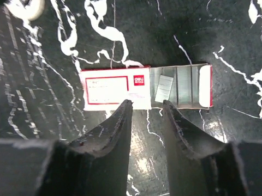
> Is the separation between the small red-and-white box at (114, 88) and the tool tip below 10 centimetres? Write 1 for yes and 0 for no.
1
